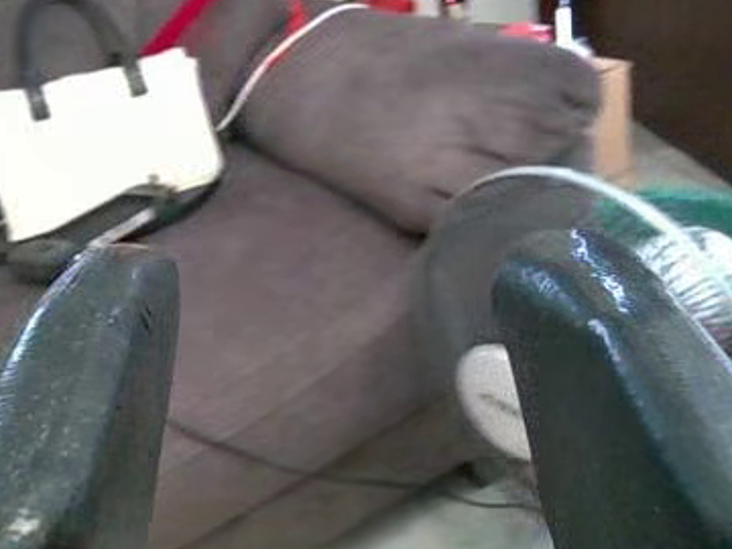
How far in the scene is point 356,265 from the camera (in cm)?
88.3

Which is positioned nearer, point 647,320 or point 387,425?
point 647,320

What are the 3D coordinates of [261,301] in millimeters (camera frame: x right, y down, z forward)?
(-110, 28, 849)

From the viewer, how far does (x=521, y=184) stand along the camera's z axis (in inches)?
27.47

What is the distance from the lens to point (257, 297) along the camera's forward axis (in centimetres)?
85.1

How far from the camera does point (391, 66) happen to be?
0.971 metres

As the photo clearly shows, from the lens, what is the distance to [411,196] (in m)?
0.871

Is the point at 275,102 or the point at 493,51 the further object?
the point at 275,102

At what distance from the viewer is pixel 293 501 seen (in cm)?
92.4

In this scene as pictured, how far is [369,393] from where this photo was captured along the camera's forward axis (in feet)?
2.893

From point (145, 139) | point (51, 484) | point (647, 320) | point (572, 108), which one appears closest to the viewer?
point (51, 484)

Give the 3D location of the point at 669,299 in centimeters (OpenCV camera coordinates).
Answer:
(2.9, 0.2, 8.2)

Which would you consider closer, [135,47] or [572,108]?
[572,108]

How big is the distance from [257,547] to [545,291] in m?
0.908

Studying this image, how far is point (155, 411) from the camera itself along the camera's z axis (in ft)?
0.272

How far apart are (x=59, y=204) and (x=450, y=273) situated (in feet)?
1.644

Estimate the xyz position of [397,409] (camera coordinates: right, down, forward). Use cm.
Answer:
(3.1, 14.7, 91.8)

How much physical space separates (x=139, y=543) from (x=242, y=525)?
87.0cm

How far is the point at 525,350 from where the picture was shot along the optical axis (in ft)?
0.321

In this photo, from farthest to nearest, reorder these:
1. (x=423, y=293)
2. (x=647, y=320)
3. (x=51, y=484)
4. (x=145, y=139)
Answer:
(x=145, y=139) → (x=423, y=293) → (x=647, y=320) → (x=51, y=484)

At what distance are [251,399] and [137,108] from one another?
426 millimetres

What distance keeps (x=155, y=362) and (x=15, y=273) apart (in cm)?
88.3

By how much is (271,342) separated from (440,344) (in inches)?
6.98
